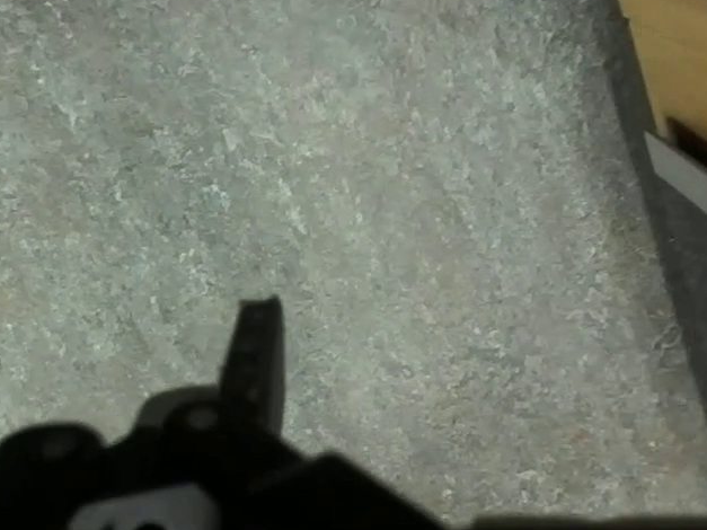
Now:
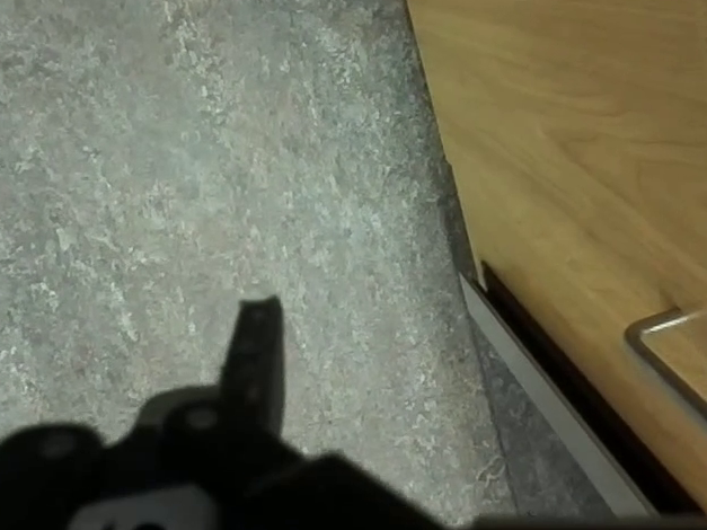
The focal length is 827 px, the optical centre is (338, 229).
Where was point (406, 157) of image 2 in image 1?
[568, 20]
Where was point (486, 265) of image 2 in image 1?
[673, 120]
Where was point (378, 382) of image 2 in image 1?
[547, 258]
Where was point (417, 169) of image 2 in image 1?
[580, 33]
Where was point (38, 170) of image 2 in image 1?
[201, 73]
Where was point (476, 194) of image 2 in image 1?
[666, 43]
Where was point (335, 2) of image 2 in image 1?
out of view
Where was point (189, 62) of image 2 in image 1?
out of view
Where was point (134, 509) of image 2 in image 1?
on the gripper
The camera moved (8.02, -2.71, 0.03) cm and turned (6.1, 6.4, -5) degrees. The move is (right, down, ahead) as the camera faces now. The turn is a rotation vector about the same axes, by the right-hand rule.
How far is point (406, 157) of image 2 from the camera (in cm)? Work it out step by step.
In image 1: (568, 20)
Lens distortion: small
With the camera's turn undone = (568, 20) rotated by (-6.1, -6.4, 5) degrees = (480, 131)
Disparity in x = 480 - 406 = 74 px
Pixels from centre = 480 - 338 = 142 px
Depth = (focal length * move right - pixels from centre * move ahead) / disparity = (827 * 8.02 - 142 * 0.03) / 74 = (6632.54 - 4.26) / 74 = 6628.28 / 74 = 89.6 cm
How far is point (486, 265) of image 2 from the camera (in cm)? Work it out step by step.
In image 1: (673, 120)
Lens distortion: small
With the camera's turn undone = (673, 120) rotated by (-6.1, -6.4, 5) degrees = (572, 235)
Disparity in x = 572 - 486 = 86 px
Pixels from centre = 572 - 338 = 234 px
Depth = (focal length * move right - pixels from centre * move ahead) / disparity = (827 * 8.02 - 234 * 0.03) / 86 = (6632.54 - 7.02) / 86 = 6625.52 / 86 = 77.0 cm
